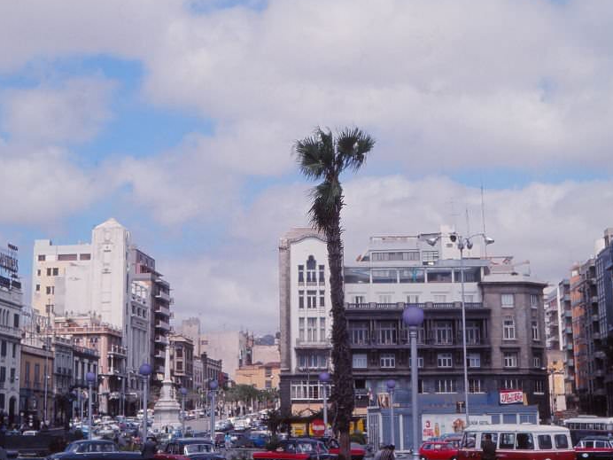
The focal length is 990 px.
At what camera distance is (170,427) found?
67221 mm

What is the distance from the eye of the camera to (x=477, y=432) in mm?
28681

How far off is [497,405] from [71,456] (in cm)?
2939

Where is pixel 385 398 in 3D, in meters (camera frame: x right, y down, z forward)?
(6.30, 13.40, 79.03)

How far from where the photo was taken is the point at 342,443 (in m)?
27.1

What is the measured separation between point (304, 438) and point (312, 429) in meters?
36.5

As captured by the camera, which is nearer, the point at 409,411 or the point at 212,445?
the point at 212,445

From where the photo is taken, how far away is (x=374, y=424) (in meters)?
50.1

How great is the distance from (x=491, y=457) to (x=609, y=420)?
1440 inches

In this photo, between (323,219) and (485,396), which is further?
(485,396)

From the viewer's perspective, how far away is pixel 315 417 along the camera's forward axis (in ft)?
261

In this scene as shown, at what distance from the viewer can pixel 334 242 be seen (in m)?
28.7

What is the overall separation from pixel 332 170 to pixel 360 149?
1.04 m

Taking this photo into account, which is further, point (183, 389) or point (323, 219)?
point (183, 389)

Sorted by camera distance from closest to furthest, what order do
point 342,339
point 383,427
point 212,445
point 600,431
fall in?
1. point 342,339
2. point 212,445
3. point 383,427
4. point 600,431

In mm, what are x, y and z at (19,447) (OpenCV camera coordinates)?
(-16873, 12785, 57627)

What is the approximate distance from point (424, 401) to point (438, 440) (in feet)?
63.7

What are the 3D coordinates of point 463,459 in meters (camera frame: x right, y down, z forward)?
(4.59, 6.71, 29.14)

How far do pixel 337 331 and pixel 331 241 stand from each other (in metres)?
2.78

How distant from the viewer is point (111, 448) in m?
37.5

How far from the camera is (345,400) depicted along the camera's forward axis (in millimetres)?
27175

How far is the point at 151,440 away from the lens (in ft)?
133

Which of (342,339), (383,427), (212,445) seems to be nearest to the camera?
(342,339)
